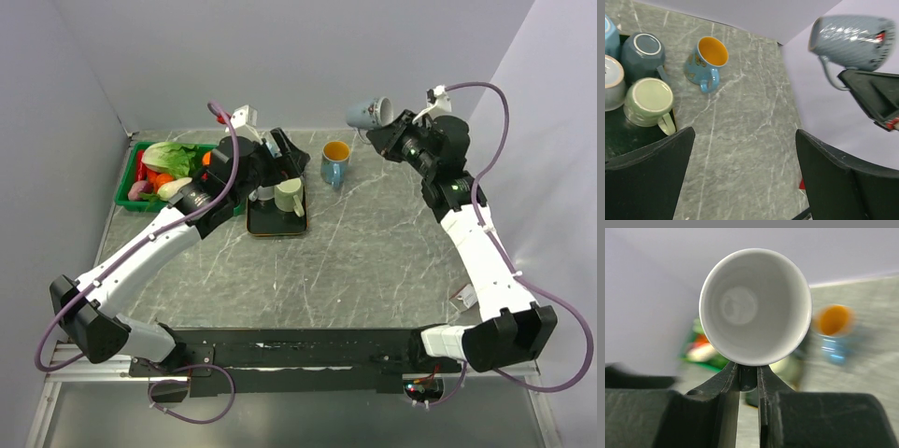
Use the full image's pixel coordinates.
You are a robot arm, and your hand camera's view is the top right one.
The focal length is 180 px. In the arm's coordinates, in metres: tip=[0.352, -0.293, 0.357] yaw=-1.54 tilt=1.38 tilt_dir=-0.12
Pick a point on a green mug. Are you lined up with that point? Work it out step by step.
Green mug: at (648, 101)
Spot straight below the gripper: (654, 170)
Offset right in the image ≈ -0.056 m
Offset up in the image ≈ 0.113 m
Image right, in the arm's axes = (cos(yaw), sin(yaw)) = (cos(-1.54), sin(-1.54)) = (0.031, -1.000)
Image up, in the arm's axes = (-sin(yaw), cos(yaw)) = (1.000, 0.031)
Move = offset right × image right + offset up × image up = -0.056 × (0.031, -1.000) + 0.113 × (1.000, 0.031) = (0.111, 0.060) m
Goal = tip + move = (0.352, -0.293) + (0.111, 0.060) = (0.463, -0.233) m
Distance to move = √(0.111² + 0.060²) = 0.126 m
Lined up (within 0.02 m)? 0.126 ≥ 0.02, so no
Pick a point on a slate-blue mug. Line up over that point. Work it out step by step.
Slate-blue mug: at (644, 50)
Spot straight below the gripper: (654, 170)
Offset right in the image ≈ -0.090 m
Offset up in the image ≈ 0.201 m
Image right, in the arm's axes = (cos(yaw), sin(yaw)) = (cos(-1.54), sin(-1.54)) = (0.031, -1.000)
Image up, in the arm's axes = (-sin(yaw), cos(yaw)) = (1.000, 0.031)
Move = offset right × image right + offset up × image up = -0.090 × (0.031, -1.000) + 0.201 × (1.000, 0.031) = (0.198, 0.096) m
Goal = tip + move = (0.352, -0.293) + (0.198, 0.096) = (0.550, -0.197) m
Distance to move = √(0.198² + 0.096²) = 0.220 m
Lined up before moving (within 0.02 m)? 0.220 ≥ 0.02, so no
